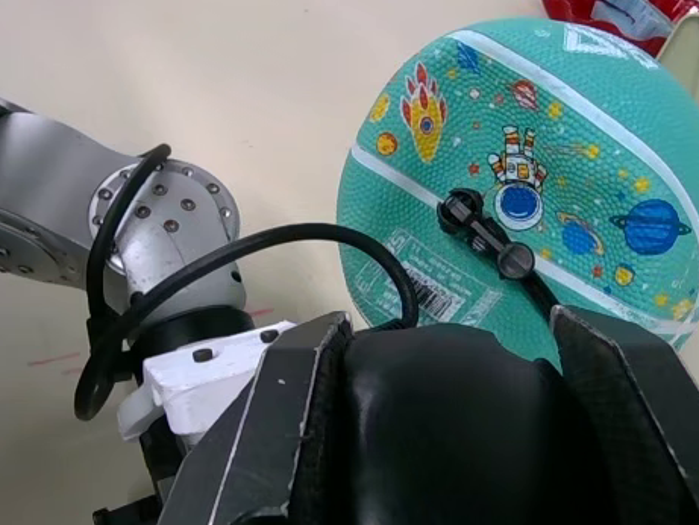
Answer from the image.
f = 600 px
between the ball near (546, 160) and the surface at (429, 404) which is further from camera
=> the ball near (546, 160)
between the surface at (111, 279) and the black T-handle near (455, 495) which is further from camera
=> the surface at (111, 279)
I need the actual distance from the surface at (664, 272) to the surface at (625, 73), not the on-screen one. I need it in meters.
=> Close to 0.073 m.
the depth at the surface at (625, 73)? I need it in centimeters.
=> 20.9 cm from the camera.
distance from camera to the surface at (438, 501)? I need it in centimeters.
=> Estimated at 6.7 cm.
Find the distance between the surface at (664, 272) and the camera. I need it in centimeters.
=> That's 20.5 cm.
